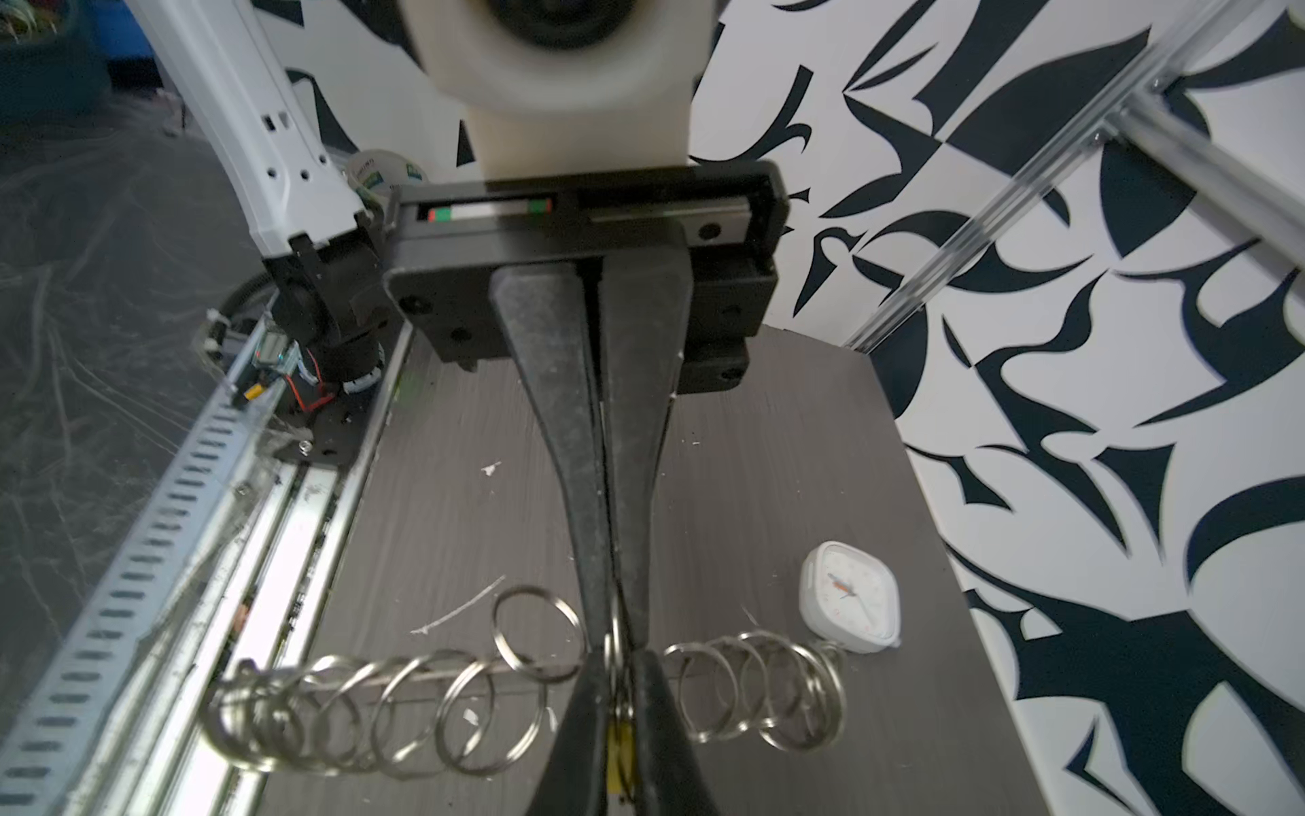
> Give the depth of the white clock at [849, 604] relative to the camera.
Around 18.5 inches.
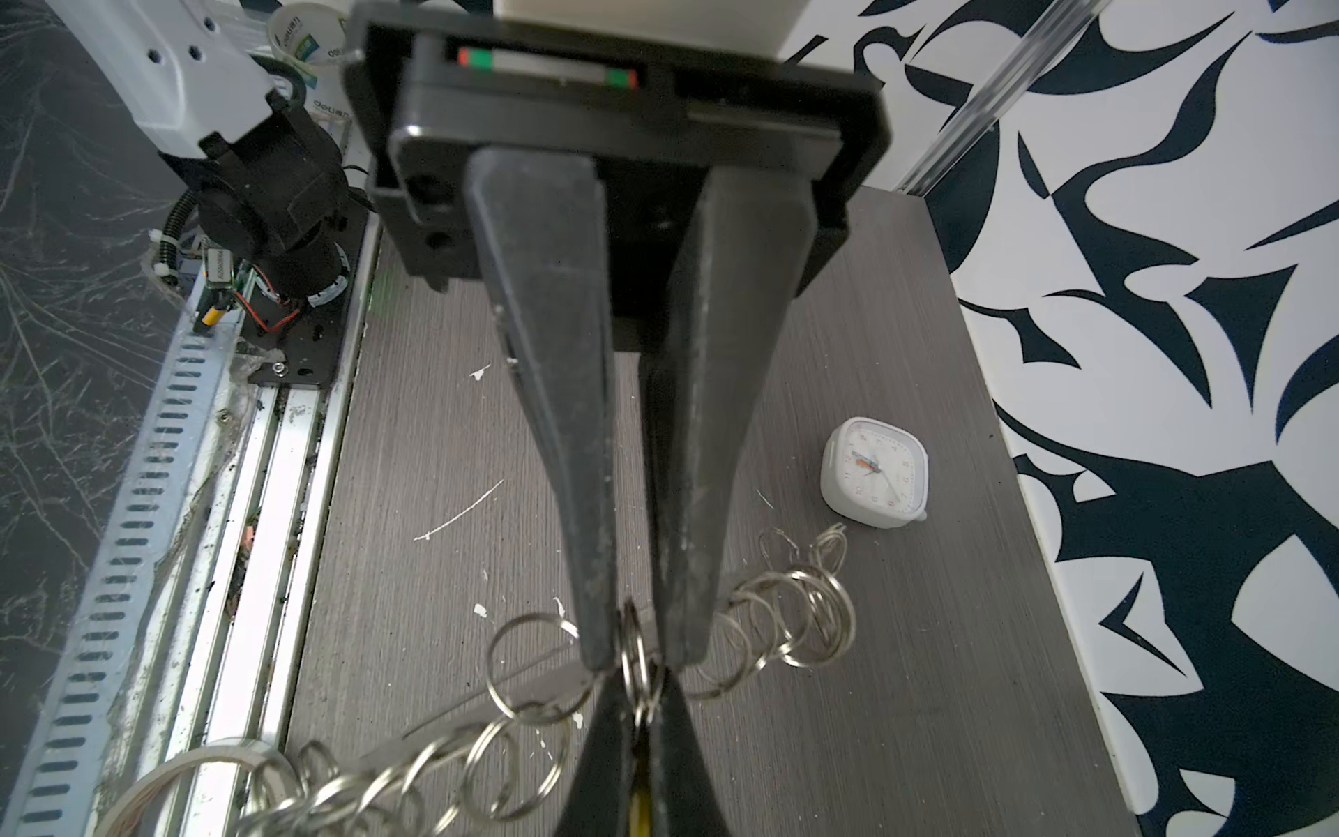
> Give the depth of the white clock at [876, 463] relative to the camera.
Around 18.1 inches.
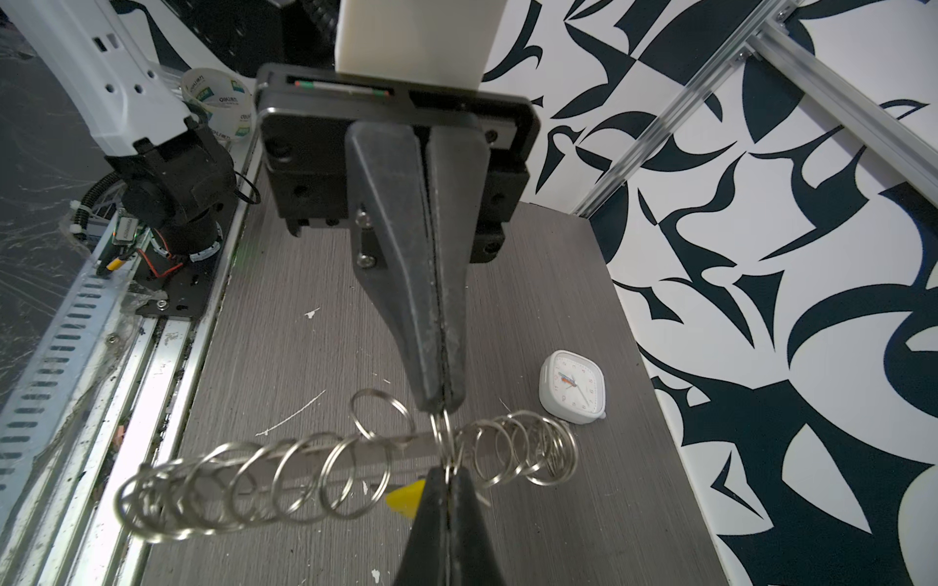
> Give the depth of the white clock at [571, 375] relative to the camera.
Around 19.9 inches.
